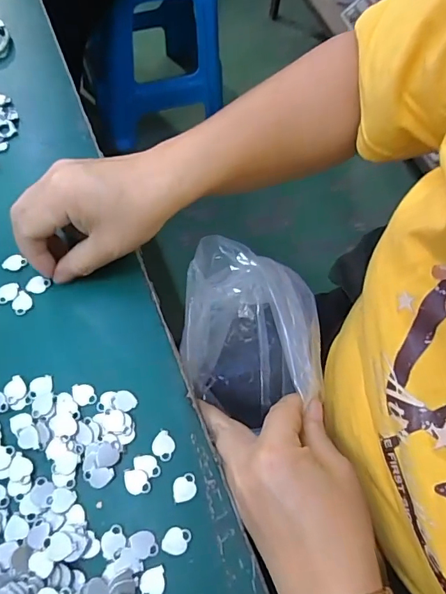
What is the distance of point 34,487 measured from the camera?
25.1 cm

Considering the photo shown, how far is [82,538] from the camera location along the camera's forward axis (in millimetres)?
239

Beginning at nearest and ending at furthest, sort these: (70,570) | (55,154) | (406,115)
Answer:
(70,570) → (406,115) → (55,154)

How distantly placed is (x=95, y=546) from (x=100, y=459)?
4.6 cm

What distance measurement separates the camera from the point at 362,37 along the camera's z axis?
0.983ft

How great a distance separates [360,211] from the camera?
124.8 cm

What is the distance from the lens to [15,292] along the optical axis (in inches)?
12.11

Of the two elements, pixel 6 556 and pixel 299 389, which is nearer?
pixel 6 556

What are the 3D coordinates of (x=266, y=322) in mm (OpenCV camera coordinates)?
(39, 23, 403)

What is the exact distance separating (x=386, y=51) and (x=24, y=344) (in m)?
0.299

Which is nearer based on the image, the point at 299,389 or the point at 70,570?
the point at 70,570

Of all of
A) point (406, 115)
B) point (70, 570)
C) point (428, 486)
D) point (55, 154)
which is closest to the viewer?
point (428, 486)

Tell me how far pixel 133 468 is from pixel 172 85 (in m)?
1.169

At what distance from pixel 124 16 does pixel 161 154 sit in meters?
1.074

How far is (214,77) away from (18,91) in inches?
37.02

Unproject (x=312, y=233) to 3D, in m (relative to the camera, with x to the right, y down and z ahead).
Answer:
(0.252, -0.183, 1.273)

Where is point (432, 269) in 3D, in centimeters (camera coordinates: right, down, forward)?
(10.5, -1.4, 22.6)

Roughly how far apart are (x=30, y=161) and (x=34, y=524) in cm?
28.3

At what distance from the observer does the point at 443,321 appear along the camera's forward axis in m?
0.222

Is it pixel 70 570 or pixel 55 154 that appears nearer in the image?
pixel 70 570

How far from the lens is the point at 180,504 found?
0.256 m

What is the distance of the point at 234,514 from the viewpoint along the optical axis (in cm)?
25.8

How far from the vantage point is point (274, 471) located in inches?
9.15
